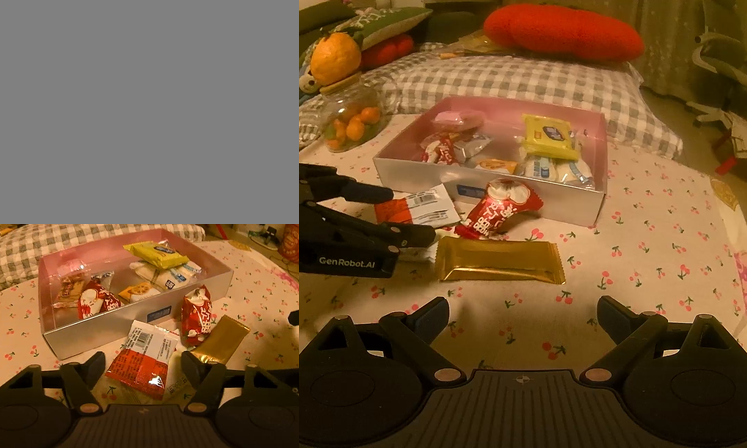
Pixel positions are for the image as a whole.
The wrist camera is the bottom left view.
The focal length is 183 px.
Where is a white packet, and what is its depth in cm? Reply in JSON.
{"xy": [176, 381], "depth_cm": 15.1}
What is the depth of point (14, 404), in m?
0.052
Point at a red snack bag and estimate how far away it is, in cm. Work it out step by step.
Position in the image: (196, 315)
Edge pixels: (181, 315), (211, 316)
Span in pixels = √((211 - 181)² + (316 - 315)²) = 30 px
True span ≈ 3.3 cm
Distance = focal length · true span / span in pixels = 183 · 3.3 / 30 = 20.1 cm
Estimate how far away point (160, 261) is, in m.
0.245
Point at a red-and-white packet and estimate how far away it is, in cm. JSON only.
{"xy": [144, 356], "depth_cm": 15.6}
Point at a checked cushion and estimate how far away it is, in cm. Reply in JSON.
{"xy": [86, 229], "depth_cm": 33.5}
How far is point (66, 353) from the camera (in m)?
0.183
